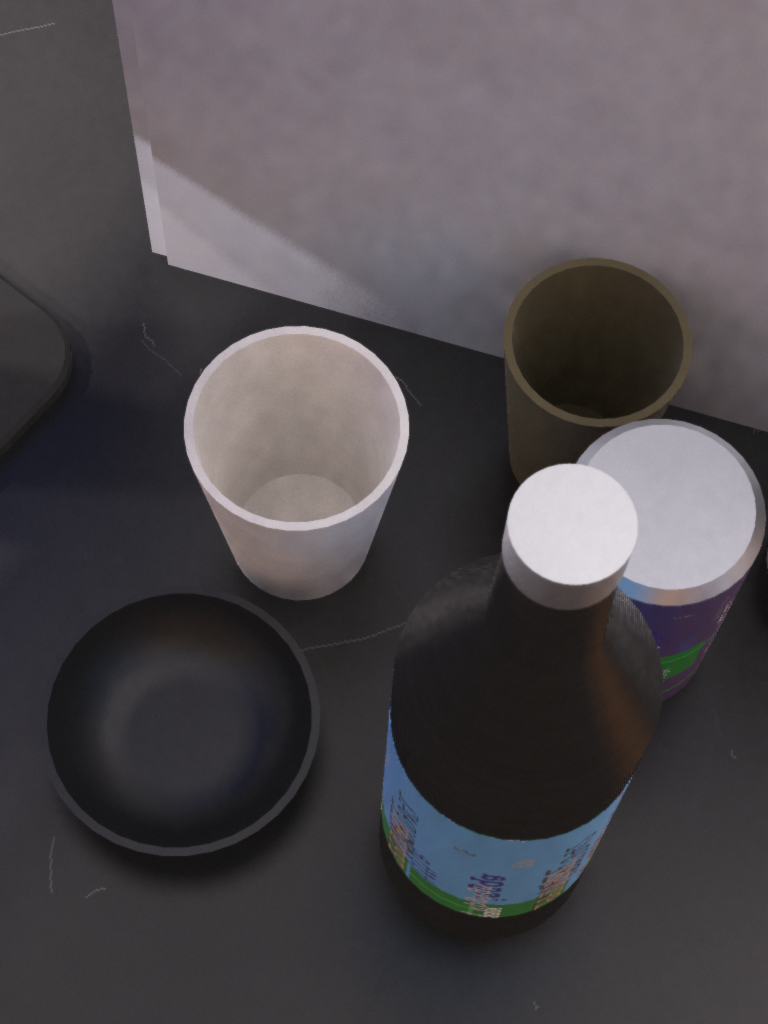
Question: distance from camera to the bowl seen at (179, 720)? In millimeters, please. Answer in a sentence.
Answer: The distance from the camera to the bowl seen at (179, 720) comes out to 765 mm.

Question: Quick one: depth of the bottle seen at (519, 713)? In millimeters, please. Answer in a sentence.
Answer: The bottle seen at (519, 713) appears at a camera distance of 541 mm.

Question: Checking: how far is the surface at (482, 98) from my camera right now? In millimeters, please. Answer in a sentence.
Answer: From the lens, the surface at (482, 98) is about 670 mm away.

Question: How far off is the cup seen at (297, 454) from whoever took this picture? In millimeters, please. Answer in a sentence.
Answer: The camera is separated from the cup seen at (297, 454) by 790 mm.

Question: Work out how far the surface at (273, 94) is from the camera's viewpoint. In millimeters, please. Answer in a sentence.
Answer: Measured from the camera, the surface at (273, 94) is 705 mm away.

